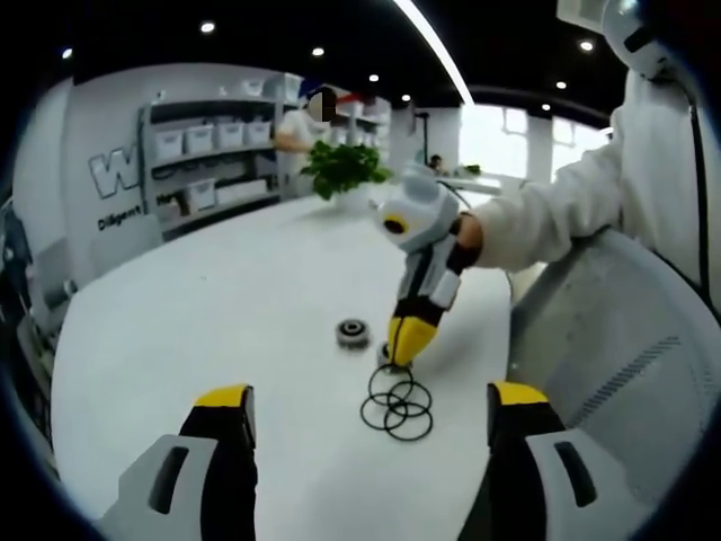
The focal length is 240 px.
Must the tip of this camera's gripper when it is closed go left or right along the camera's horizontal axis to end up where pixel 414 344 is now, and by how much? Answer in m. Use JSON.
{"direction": "right", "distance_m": 0.039}

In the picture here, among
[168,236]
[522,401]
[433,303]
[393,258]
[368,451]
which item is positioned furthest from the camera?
[168,236]

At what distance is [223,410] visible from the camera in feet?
0.236

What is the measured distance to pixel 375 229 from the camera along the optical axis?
73.0cm

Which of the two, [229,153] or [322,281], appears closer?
[322,281]

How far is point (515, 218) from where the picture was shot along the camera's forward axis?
0.803 ft

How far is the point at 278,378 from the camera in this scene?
0.775 feet

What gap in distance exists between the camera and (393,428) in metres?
0.184

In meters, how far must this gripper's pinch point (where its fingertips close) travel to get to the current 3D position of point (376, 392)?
0.122

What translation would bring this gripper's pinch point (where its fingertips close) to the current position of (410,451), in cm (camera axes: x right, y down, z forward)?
(3.4, 8.9, 4.7)

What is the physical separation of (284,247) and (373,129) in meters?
4.297

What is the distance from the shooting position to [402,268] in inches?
18.81

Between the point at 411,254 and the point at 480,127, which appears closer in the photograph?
the point at 411,254

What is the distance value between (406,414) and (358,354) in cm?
9.6

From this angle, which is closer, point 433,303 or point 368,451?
point 368,451

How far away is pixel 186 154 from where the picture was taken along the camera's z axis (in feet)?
4.506

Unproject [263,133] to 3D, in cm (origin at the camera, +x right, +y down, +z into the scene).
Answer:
(-104.5, -144.5, 193.9)

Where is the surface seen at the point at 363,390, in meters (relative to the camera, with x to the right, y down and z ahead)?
(-0.004, 0.115, 0.225)

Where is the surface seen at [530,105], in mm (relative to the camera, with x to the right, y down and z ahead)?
(3430, -3614, 3171)

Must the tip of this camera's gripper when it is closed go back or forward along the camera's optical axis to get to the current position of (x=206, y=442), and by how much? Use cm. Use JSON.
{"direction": "back", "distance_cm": 6.4}

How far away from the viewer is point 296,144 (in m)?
1.346

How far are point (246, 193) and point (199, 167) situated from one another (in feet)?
2.156

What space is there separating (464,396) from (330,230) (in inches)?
24.57

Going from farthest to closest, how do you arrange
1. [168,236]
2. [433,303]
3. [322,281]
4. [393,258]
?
[168,236] → [393,258] → [322,281] → [433,303]

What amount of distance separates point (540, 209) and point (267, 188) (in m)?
3.011

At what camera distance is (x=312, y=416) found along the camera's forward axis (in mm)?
196
